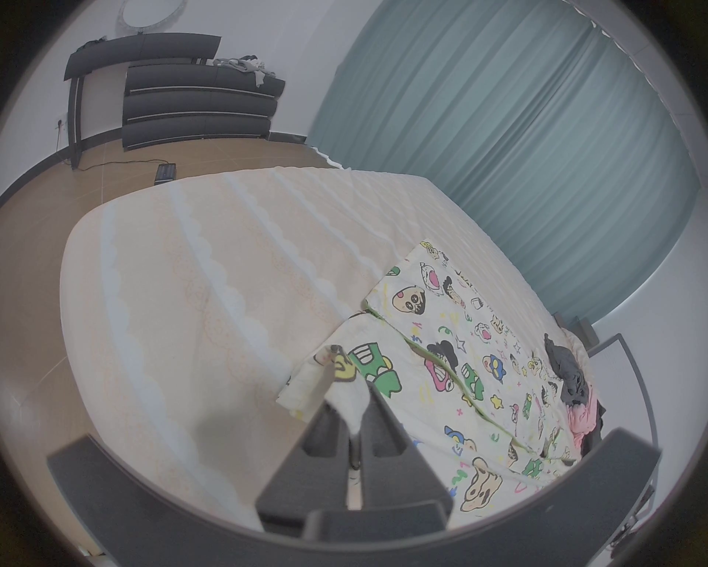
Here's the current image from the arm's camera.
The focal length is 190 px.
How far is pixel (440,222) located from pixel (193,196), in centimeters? 60
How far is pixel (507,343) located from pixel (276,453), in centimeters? 41
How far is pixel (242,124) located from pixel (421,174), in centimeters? 153
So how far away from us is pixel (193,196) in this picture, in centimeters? 16
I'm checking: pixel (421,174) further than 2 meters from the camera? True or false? False.
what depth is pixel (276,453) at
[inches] 3
